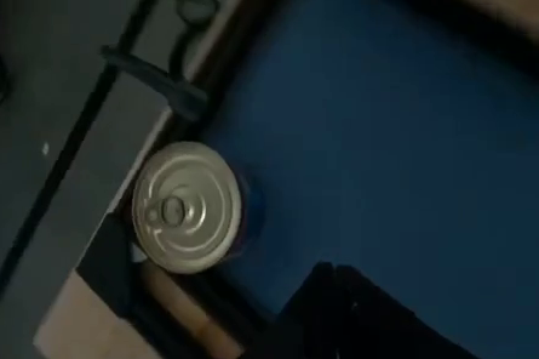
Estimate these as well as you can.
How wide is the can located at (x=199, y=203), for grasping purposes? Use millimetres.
86

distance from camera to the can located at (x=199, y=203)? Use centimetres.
24.9

